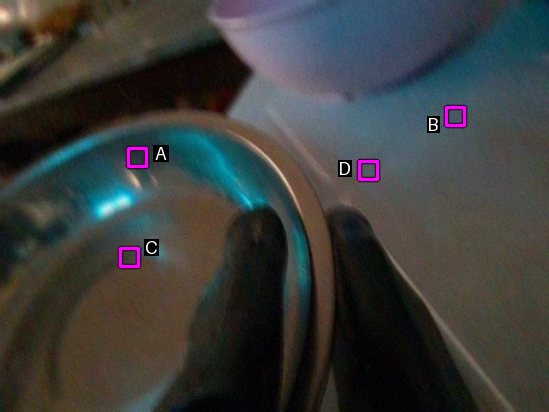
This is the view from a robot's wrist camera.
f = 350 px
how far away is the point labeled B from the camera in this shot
0.133 m.
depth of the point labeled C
0.152 m.
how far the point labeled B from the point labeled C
0.147 m.
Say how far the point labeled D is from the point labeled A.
0.097 m.
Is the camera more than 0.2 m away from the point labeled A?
No.
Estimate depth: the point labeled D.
0.136 m.
